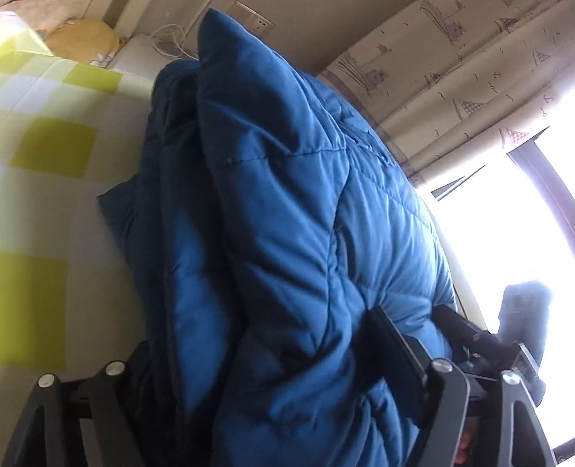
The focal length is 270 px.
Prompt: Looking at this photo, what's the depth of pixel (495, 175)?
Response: about 84 centimeters

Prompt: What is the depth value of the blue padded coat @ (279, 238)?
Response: about 8 centimeters

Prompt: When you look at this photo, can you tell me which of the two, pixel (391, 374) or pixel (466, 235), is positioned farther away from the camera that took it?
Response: pixel (466, 235)

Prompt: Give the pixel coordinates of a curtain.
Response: (474, 86)

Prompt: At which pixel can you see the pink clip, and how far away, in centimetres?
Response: not in view

